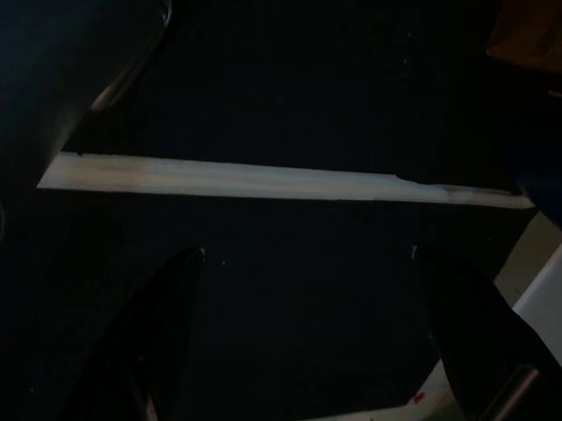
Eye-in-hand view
Range to the spot at (302, 141), in centimetres? Answer in JSON.
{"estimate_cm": 35.9}

What's the as-the-crow-flies distance from the spot at (302, 141) to the spot at (240, 67), in centimetres? Answer in JSON.
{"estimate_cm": 9.4}

Distance of the spot at (222, 177) from the lens, in centimetres? Answer in JSON.
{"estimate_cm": 36.2}

From the viewpoint of this shot, is the spot at (259, 240) under 30 cm away? Answer in JSON.
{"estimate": false}

Let me check the distance from the spot at (220, 198) to the spot at (222, 177). Measure in centimetres. Answer in JSON.
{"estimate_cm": 2.6}

